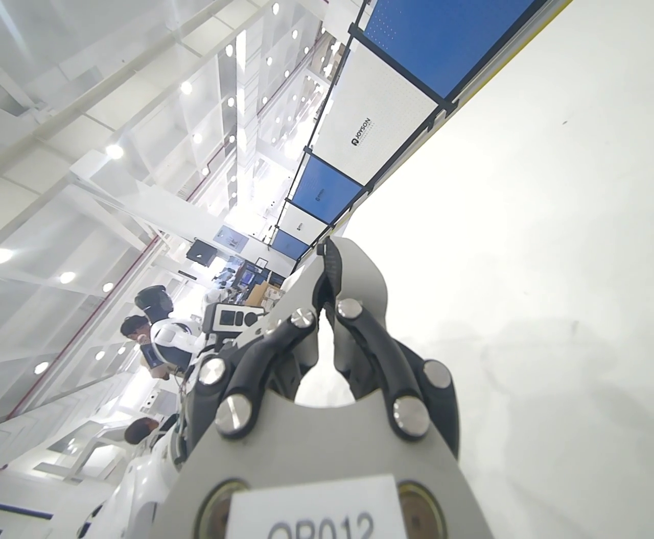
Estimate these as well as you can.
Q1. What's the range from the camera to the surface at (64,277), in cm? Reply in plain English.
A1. From the lens, the surface at (64,277) is about 508.1 centimeters away.

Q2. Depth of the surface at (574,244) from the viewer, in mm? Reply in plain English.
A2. The camera sees the surface at (574,244) at a depth of 143 millimeters.

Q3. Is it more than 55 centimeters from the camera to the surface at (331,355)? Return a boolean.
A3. False

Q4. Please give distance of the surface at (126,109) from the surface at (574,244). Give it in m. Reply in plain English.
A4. The direct distance between the surface at (126,109) and the surface at (574,244) works out to 6.749 meters.

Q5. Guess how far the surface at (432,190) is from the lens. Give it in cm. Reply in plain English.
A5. From the lens, the surface at (432,190) is about 33.8 centimeters away.

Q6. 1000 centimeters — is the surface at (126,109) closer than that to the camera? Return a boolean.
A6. True

